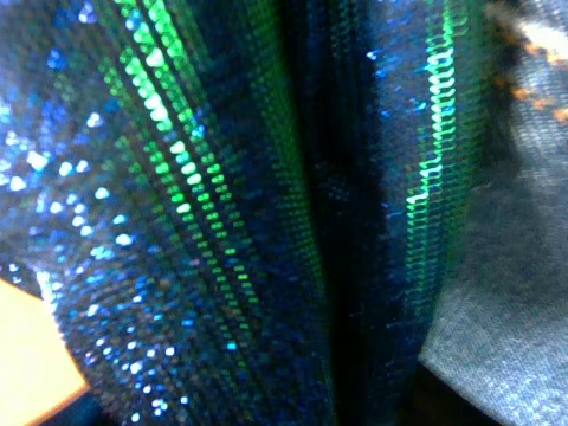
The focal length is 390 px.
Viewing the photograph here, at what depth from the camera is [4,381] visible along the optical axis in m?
0.484

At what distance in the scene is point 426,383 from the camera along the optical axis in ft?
0.216

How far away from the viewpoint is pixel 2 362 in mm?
471

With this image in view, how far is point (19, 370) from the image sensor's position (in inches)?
19.34
